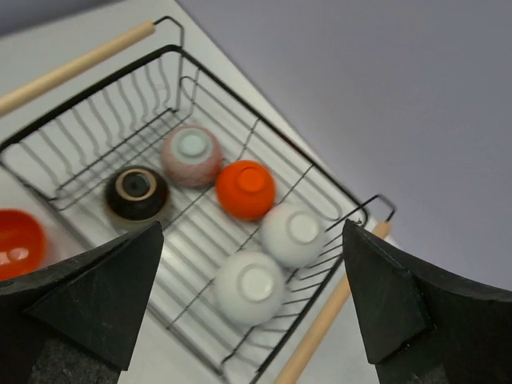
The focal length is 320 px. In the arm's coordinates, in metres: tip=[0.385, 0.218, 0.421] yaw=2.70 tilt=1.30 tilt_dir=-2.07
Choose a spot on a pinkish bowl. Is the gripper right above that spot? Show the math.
Pinkish bowl: pixel (193, 154)
Spot straight below the gripper: (208, 300)
Offset right in the picture ≈ -0.046 m
Offset up in the picture ≈ 0.223 m
Picture right, in the arm's axes = (cos(yaw), sin(yaw)) = (cos(2.70), sin(2.70)) = (-0.904, 0.427)
Picture up, in the arm's axes = (-sin(yaw), cos(yaw)) = (-0.427, -0.904)
Move = offset right × picture right + offset up × picture up = -0.046 × (-0.904, 0.427) + 0.223 × (-0.427, -0.904) = (-0.054, -0.221) m
Goal = tip + move = (0.385, 0.218) + (-0.054, -0.221) = (0.331, -0.003) m
Length of the move = √((-0.054)² + (-0.221)²) = 0.228 m
Lined up (within 0.02 m)? 0.228 ≥ 0.02, so no
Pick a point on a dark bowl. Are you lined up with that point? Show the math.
Dark bowl: pixel (137, 193)
Spot straight below the gripper: (208, 300)
Offset right in the picture ≈ -0.121 m
Offset up in the picture ≈ 0.143 m
Picture right, in the arm's axes = (cos(yaw), sin(yaw)) = (cos(2.70), sin(2.70)) = (-0.904, 0.427)
Picture up, in the arm's axes = (-sin(yaw), cos(yaw)) = (-0.427, -0.904)
Move = offset right × picture right + offset up × picture up = -0.121 × (-0.904, 0.427) + 0.143 × (-0.427, -0.904) = (0.048, -0.181) m
Goal = tip + move = (0.385, 0.218) + (0.048, -0.181) = (0.433, 0.037) m
Length of the move = √(0.048² + (-0.181)²) = 0.187 m
Lined up (within 0.02 m)? 0.187 ≥ 0.02, so no
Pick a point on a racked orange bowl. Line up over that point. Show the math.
Racked orange bowl: pixel (246, 190)
Spot straight below the gripper: (208, 300)
Offset right in the picture ≈ 0.045 m
Offset up in the picture ≈ 0.169 m
Picture right, in the arm's axes = (cos(yaw), sin(yaw)) = (cos(2.70), sin(2.70)) = (-0.904, 0.427)
Picture up, in the arm's axes = (-sin(yaw), cos(yaw)) = (-0.427, -0.904)
Move = offset right × picture right + offset up × picture up = 0.045 × (-0.904, 0.427) + 0.169 × (-0.427, -0.904) = (-0.113, -0.134) m
Goal = tip + move = (0.385, 0.218) + (-0.113, -0.134) = (0.272, 0.084) m
Length of the move = √((-0.113)² + (-0.134)²) = 0.175 m
Lined up before moving (within 0.02 m)? 0.175 ≥ 0.02, so no
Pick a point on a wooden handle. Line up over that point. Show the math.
Wooden handle: pixel (76, 66)
Spot straight below the gripper: (208, 300)
Offset right in the picture ≈ -0.201 m
Offset up in the picture ≈ 0.266 m
Picture right, in the arm's axes = (cos(yaw), sin(yaw)) = (cos(2.70), sin(2.70)) = (-0.904, 0.427)
Picture up, in the arm's axes = (-sin(yaw), cos(yaw)) = (-0.427, -0.904)
Move = offset right × picture right + offset up × picture up = -0.201 × (-0.904, 0.427) + 0.266 × (-0.427, -0.904) = (0.068, -0.326) m
Goal = tip + move = (0.385, 0.218) + (0.068, -0.326) = (0.453, -0.108) m
Length of the move = √(0.068² + (-0.326)²) = 0.333 m
Lined up before moving (within 0.02 m)? 0.333 ≥ 0.02, so no
